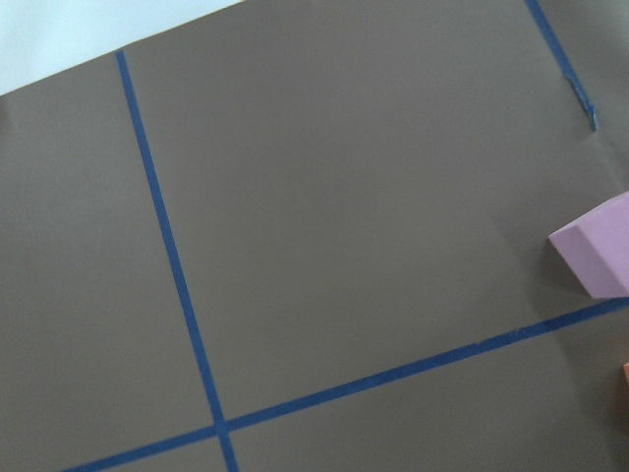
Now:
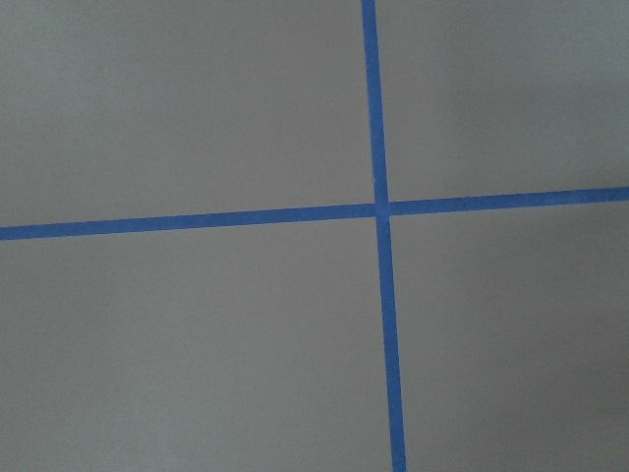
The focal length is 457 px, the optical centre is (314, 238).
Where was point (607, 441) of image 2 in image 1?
out of view
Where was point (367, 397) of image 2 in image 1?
out of view
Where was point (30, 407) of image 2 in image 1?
out of view
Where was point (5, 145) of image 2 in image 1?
out of view
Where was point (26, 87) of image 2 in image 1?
out of view
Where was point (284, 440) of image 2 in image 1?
out of view
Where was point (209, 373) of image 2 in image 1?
out of view
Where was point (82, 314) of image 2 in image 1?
out of view
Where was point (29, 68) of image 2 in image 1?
out of view
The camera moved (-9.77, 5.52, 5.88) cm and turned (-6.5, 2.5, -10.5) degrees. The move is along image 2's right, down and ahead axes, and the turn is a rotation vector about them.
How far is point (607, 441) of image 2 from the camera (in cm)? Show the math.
Match in image 1: out of view, so can't triangulate
Depth ≈ 31.9 cm
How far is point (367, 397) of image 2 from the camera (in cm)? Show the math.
Match in image 1: out of view, so can't triangulate
Depth ≈ 32.7 cm
